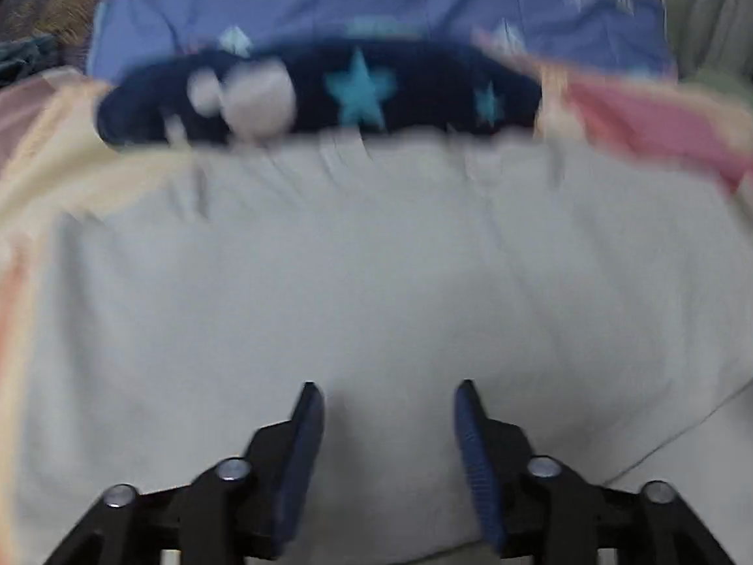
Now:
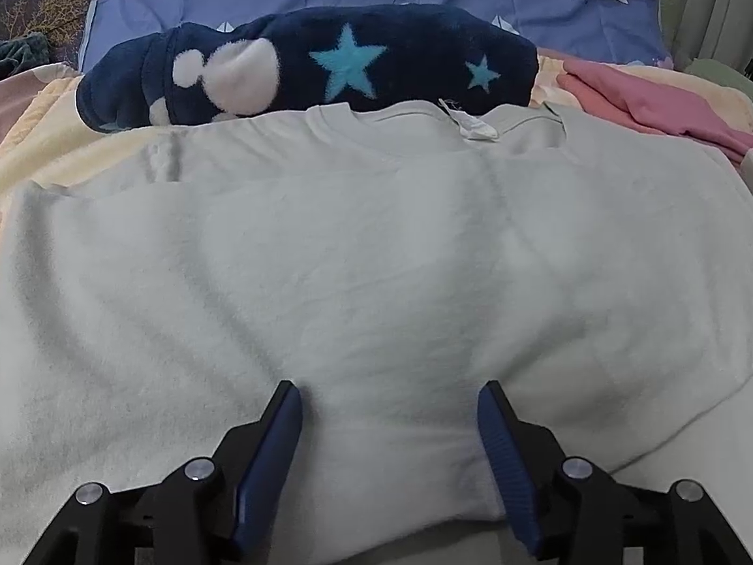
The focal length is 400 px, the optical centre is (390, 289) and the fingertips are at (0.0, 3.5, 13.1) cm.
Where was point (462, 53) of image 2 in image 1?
[470, 84]
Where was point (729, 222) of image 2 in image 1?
[713, 255]
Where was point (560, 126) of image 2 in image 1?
[559, 161]
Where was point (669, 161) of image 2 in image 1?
[658, 195]
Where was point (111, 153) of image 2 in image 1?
[136, 180]
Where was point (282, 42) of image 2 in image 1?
[296, 71]
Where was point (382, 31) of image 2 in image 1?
[393, 63]
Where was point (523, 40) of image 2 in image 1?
[528, 67]
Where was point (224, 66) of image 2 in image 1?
[242, 97]
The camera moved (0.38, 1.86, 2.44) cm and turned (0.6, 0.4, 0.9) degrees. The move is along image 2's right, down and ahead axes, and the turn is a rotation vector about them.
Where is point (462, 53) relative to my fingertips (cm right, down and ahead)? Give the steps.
Match in image 1: (470, 84)
Lens distortion: too large to triangulate
Depth ≈ 24.5 cm
Right of the camera ≈ 5.1 cm
Down from the camera ≈ -16.7 cm
From the fingertips = (right, down, depth) - fingertips = (5.1, -16.7, 24.5) - (0.0, 3.5, 13.1) = (5.1, -20.2, 11.4) cm
Is that point where the fingertips would close? no
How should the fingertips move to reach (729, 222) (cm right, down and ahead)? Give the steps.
Match in image 1: (713, 255)
Lens distortion: too large to triangulate
Depth ≈ 18.6 cm
Right of the camera ≈ 22.0 cm
Down from the camera ≈ -4.3 cm
From the fingertips = (right, down, depth) - fingertips = (22.0, -4.3, 18.6) - (0.0, 3.5, 13.1) = (22.0, -7.8, 5.5) cm
Is that point where the fingertips would close? no
